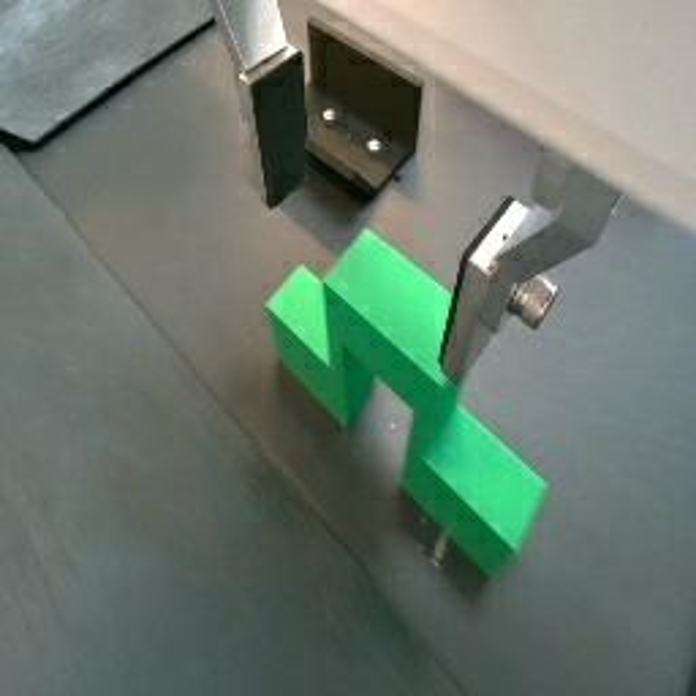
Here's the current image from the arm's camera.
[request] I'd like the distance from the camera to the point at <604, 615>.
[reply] That's 21.4 cm.
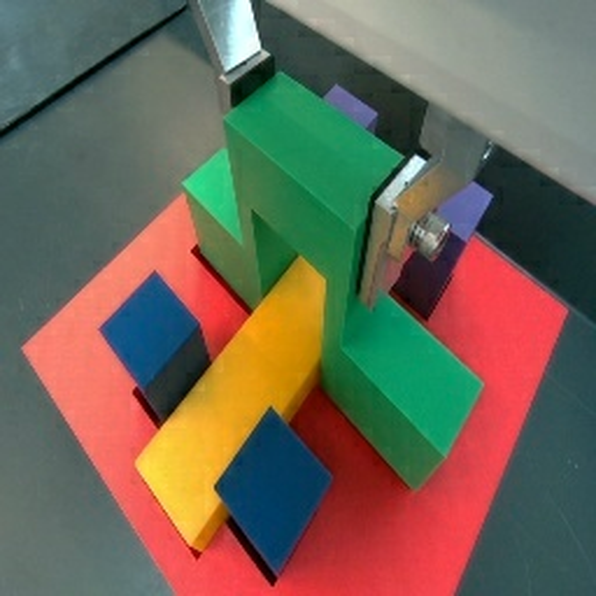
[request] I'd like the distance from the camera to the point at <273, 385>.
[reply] That's 16.9 cm.
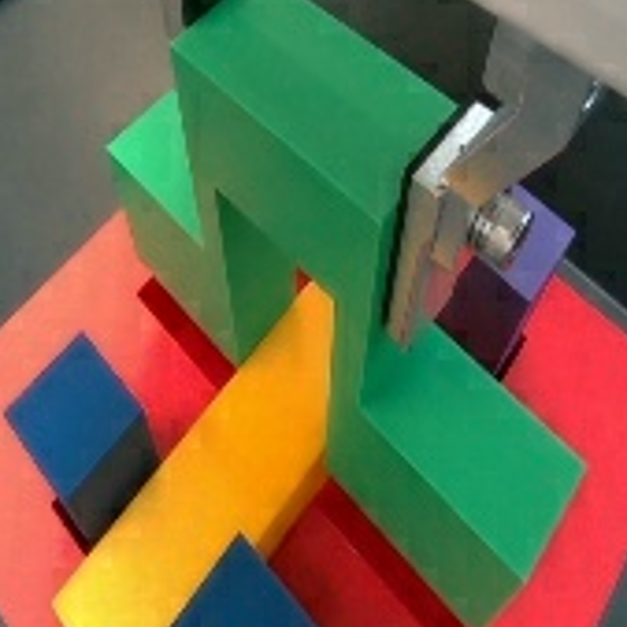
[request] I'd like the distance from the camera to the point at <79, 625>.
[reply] That's 16.6 cm.
